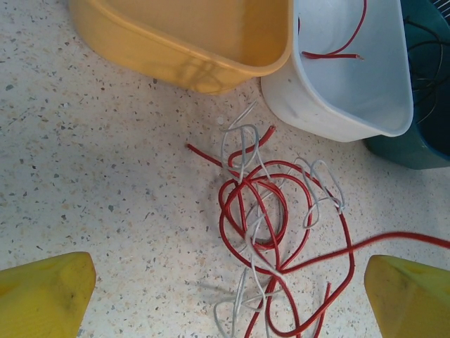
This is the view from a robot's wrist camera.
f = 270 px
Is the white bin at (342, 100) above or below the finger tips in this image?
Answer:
above
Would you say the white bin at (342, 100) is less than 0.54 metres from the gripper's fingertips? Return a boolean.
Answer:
true
